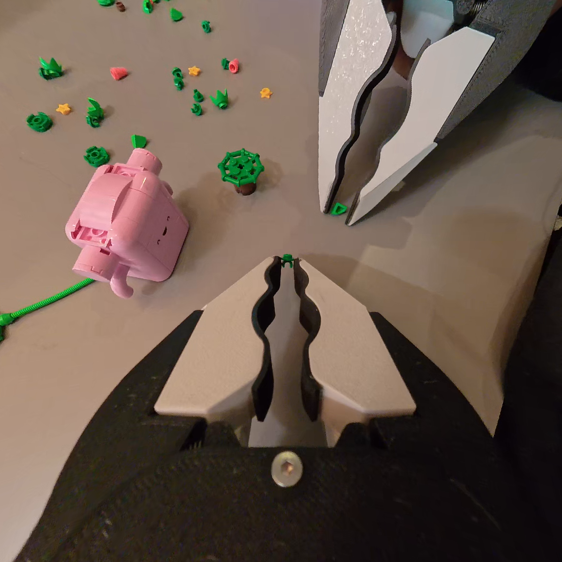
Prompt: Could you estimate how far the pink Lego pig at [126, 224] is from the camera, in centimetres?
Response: 13.1 cm

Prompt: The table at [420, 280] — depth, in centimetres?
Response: 16.5 cm

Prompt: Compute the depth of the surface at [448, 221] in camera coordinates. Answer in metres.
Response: 0.179 m

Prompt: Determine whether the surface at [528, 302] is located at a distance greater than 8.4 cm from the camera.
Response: yes

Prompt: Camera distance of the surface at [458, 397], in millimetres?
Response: 65 mm

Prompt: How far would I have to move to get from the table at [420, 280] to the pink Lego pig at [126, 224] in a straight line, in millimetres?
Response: 168 mm

